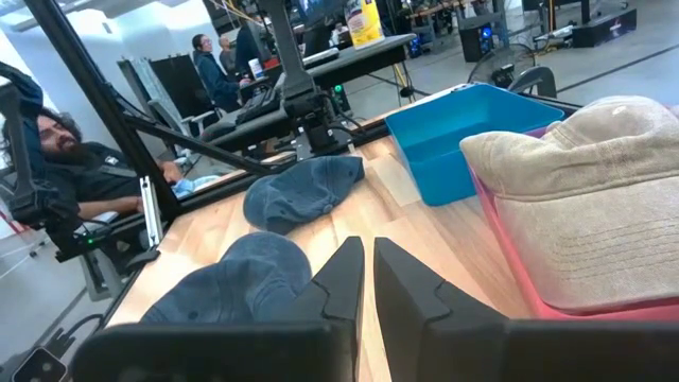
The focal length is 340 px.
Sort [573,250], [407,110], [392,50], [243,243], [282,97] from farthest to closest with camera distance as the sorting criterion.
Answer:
[392,50]
[282,97]
[407,110]
[243,243]
[573,250]

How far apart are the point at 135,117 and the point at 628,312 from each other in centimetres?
76.6

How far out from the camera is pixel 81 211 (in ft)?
2.562

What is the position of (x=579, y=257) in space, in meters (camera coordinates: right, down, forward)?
(0.145, 0.038, 0.203)

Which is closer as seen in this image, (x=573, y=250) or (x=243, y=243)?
(x=573, y=250)

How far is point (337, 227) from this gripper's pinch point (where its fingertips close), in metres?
0.370

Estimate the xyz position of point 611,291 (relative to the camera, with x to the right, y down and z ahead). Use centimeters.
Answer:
(14.8, 5.3, 18.3)

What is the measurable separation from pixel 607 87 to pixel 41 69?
19.639 feet

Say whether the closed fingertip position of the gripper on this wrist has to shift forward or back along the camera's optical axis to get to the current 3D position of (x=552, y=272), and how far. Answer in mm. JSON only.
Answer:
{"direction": "forward", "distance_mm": 104}

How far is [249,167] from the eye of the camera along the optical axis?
743mm

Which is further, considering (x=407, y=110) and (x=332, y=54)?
(x=332, y=54)

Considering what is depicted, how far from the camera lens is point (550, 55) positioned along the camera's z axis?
3.608 metres

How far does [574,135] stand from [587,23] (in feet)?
13.830

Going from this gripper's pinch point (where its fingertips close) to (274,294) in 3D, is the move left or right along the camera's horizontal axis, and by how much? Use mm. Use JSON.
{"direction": "left", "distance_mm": 67}

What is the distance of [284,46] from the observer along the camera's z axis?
0.709 m

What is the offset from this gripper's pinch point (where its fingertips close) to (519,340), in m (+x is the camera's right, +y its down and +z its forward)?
(0.010, -0.002, -0.072)

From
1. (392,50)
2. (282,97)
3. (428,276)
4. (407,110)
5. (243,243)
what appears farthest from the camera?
(392,50)

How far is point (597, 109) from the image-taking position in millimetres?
265

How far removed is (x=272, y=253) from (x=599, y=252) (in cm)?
30.7

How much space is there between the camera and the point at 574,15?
3.669m

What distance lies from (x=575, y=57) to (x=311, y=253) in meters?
3.898

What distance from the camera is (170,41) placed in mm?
4222

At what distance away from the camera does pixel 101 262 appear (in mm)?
755

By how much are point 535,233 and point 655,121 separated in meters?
0.101

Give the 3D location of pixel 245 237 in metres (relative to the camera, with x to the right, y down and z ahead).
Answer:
(-0.118, 0.057, 0.446)

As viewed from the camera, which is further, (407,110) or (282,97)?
(282,97)

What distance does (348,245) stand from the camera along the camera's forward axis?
97 mm
